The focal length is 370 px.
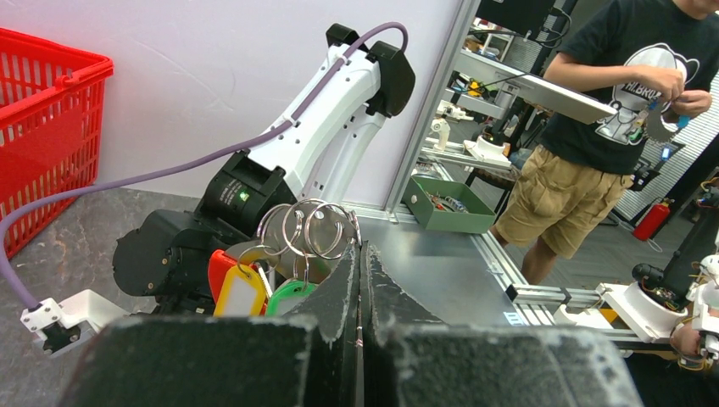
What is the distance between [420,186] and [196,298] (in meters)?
0.704

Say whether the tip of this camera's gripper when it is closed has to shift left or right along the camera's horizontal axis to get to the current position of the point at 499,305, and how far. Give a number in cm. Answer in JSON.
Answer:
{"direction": "right", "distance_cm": 28.1}

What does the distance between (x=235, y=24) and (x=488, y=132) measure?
1084mm

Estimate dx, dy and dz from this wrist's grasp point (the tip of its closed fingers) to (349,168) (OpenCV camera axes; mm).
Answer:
(-20, -69, 362)

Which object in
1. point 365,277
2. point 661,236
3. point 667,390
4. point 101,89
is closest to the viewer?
point 365,277

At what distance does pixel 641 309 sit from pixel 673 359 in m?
0.136

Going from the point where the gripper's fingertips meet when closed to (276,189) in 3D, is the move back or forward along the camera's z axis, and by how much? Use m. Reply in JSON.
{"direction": "forward", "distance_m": 0.200}

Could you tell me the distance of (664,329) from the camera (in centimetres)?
77.4

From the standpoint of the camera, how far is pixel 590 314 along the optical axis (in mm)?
824

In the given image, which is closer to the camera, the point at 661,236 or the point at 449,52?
the point at 449,52

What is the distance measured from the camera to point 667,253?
3361 millimetres

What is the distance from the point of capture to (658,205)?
11.298 feet

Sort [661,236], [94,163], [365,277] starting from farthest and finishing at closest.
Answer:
[661,236], [94,163], [365,277]

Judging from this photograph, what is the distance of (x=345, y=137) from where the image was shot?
49.6 centimetres

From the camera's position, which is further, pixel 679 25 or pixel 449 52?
pixel 679 25

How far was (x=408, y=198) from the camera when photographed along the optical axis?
984mm

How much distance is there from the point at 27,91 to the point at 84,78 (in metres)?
0.189

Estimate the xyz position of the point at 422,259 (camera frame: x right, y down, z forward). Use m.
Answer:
(0.128, 0.124, 0.816)

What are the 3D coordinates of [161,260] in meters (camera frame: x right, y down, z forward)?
(-0.159, 0.044, 0.284)

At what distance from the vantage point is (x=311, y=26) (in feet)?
2.252

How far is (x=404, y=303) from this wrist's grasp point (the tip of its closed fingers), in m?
0.064

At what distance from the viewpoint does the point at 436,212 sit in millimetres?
893

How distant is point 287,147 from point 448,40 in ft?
1.716

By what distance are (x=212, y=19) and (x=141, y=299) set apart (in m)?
0.487

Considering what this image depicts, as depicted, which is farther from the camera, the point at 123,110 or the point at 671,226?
the point at 671,226

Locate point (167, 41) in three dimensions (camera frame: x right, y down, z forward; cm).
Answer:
(-35.5, -29.3, 65.0)

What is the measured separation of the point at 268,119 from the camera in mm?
762
